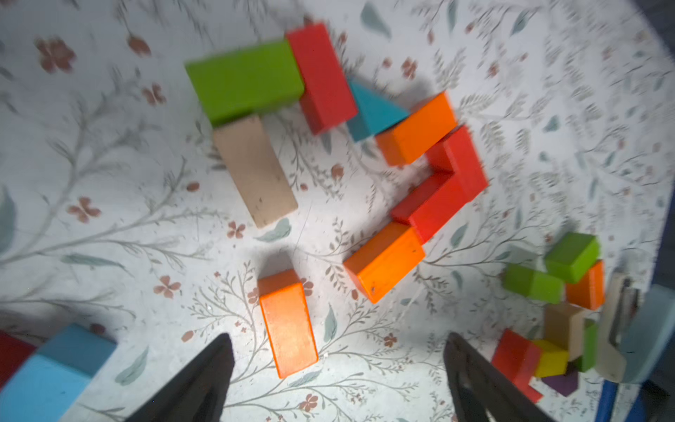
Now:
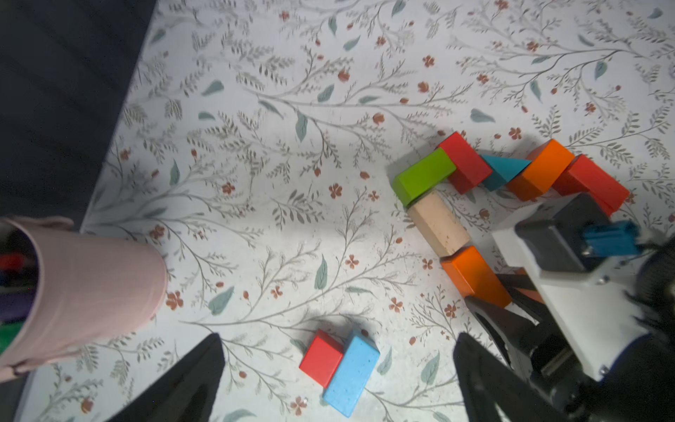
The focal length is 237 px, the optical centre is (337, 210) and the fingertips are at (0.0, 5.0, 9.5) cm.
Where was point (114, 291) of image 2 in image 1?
out of view
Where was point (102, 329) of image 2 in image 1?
out of view
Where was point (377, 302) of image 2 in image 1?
[131, 281]
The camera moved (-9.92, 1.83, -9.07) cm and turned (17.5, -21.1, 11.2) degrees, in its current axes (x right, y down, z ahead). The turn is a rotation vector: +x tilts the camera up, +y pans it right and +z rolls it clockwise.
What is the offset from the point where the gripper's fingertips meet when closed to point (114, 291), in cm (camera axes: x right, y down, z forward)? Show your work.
Same point in image 1: out of view, so can't triangulate
Depth ≈ 19.4 cm
Right of the camera ≈ -18.3 cm
Down from the camera ≈ 6.2 cm
From the fingertips = (right, down, depth) − fingertips = (-18.3, 6.2, 19.4) − (0.0, 5.0, 9.5) = (-18.3, 1.2, 9.9) cm
Between the fingers? no
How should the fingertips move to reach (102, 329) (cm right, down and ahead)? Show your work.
Same point in image 1: out of view, so can't triangulate
Depth ≈ 19.0 cm
Right of the camera ≈ -19.0 cm
Down from the camera ≈ 9.0 cm
From the fingertips = (right, down, depth) − fingertips = (-19.0, 9.0, 19.0) − (0.0, 5.0, 9.5) = (-19.0, 4.0, 9.5) cm
Between the fingers? no
